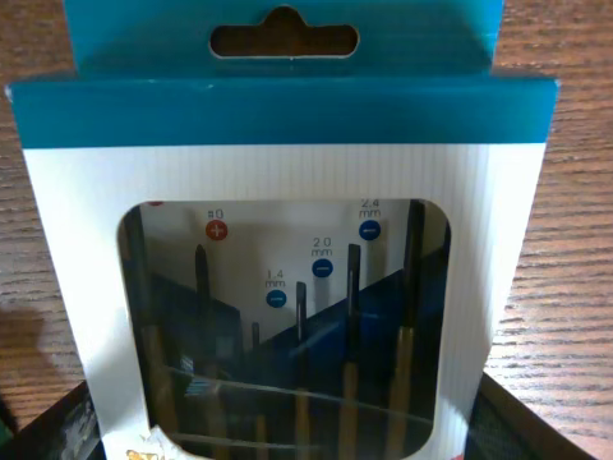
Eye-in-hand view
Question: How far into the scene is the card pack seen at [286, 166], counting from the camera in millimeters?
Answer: about 58 mm

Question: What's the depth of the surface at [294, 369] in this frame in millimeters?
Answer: about 78 mm

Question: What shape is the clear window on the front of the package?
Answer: It is roughly a square with rounded corners.

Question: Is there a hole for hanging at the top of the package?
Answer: Yes, there is a hanging hole cut into the tab at the top.

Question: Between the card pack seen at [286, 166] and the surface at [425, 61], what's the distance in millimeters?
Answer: about 27 mm

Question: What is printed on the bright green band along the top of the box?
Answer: The band along the top of the box is blue, not bright green, and no print is visible on it.

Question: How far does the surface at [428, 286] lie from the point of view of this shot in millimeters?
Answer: about 69 mm

